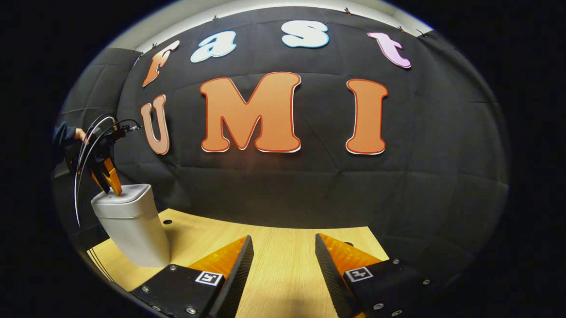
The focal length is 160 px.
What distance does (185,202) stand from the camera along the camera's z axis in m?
0.58

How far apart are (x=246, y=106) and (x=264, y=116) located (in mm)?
70

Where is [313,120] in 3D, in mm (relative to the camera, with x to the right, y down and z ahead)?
(90, -127, 436)

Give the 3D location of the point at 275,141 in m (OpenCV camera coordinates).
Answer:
(-0.020, -0.059, 0.453)

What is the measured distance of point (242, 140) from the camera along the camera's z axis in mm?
463

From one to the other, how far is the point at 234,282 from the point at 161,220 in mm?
728

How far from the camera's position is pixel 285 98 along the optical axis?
0.43 metres

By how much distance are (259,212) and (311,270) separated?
1.004 feet

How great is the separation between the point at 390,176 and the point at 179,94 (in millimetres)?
874

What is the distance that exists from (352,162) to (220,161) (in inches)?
16.88

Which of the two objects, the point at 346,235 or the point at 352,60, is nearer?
the point at 352,60

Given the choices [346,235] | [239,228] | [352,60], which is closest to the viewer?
[352,60]

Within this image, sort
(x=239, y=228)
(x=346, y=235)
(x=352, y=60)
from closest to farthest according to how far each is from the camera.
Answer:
(x=352, y=60)
(x=346, y=235)
(x=239, y=228)

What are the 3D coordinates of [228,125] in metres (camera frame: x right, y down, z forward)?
(-0.169, -0.121, 0.459)

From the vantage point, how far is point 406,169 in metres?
0.43

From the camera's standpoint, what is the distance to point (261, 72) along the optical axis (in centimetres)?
42.8

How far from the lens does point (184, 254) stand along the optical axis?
1.076 ft

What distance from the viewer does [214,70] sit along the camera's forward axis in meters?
0.45

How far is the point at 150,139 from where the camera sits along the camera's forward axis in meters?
0.51

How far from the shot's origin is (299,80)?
0.41 m

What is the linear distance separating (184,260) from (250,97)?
2.000 feet

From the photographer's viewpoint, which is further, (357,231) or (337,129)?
(357,231)

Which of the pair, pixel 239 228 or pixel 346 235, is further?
pixel 239 228
